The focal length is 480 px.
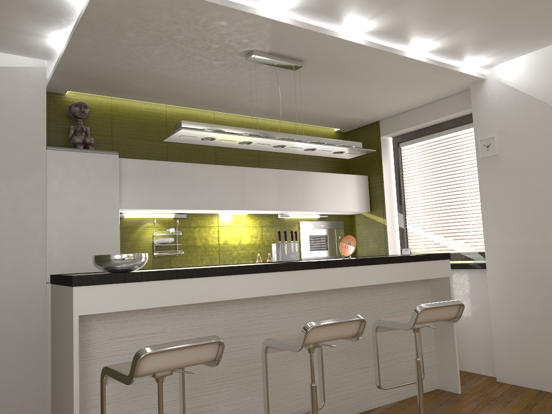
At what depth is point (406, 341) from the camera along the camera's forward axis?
3.88m

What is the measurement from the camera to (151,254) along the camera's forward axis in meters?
4.43

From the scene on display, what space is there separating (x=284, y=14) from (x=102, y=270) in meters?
1.97

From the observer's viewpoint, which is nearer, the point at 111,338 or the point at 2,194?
the point at 111,338

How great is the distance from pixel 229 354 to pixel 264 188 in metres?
2.14

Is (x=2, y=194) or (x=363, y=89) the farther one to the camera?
(x=363, y=89)

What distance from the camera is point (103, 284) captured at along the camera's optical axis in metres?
2.42

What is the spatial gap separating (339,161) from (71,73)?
3229mm

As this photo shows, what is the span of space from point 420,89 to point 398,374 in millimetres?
2556

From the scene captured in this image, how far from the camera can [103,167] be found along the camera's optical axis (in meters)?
3.81

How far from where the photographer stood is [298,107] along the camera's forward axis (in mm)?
4863

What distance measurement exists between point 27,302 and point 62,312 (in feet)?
3.53

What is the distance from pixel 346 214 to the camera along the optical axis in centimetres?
574

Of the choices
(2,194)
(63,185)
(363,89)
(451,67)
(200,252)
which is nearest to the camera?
(2,194)

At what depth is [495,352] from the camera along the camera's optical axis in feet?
13.7

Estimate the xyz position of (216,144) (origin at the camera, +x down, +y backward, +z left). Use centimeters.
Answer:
(-44, -338, 42)

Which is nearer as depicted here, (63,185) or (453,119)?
(63,185)

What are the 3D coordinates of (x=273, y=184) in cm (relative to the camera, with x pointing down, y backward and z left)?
(-23, -487, 2)

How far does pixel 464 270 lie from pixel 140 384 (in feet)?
10.5

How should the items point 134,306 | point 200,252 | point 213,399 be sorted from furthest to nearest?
point 200,252 > point 213,399 > point 134,306

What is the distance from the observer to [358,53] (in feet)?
11.8

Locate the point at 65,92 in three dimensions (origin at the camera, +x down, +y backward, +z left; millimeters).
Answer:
(-985, -4132, 1819)

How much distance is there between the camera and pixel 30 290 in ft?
11.3
